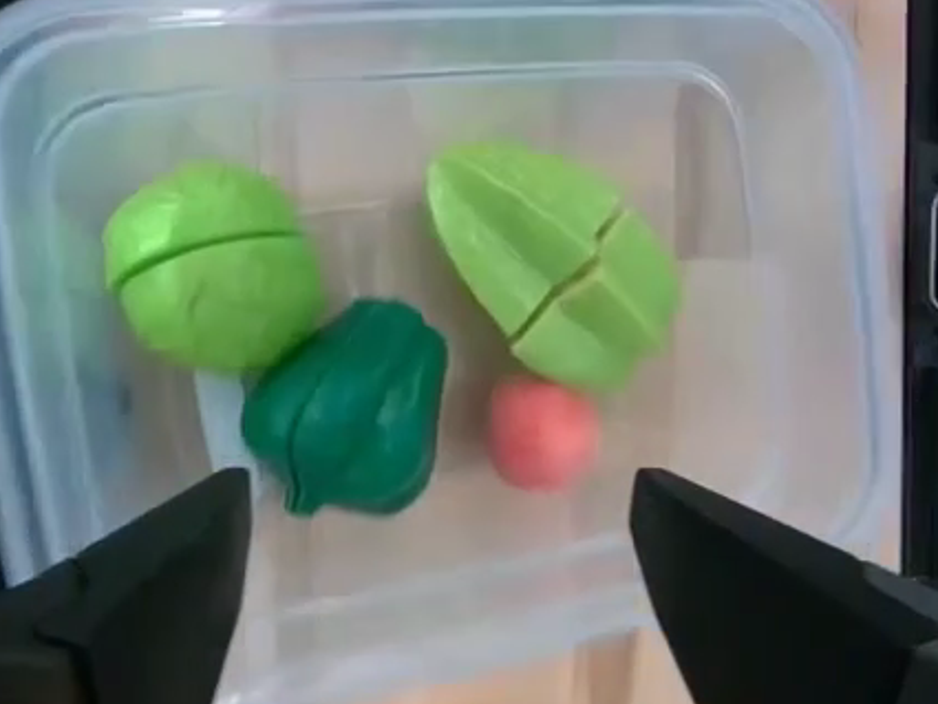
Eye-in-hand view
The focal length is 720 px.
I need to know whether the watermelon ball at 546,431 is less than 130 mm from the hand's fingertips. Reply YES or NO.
YES
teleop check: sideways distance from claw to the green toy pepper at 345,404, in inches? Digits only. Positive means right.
-0.8
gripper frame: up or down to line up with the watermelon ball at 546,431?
down
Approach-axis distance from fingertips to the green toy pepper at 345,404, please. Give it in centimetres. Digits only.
5.8
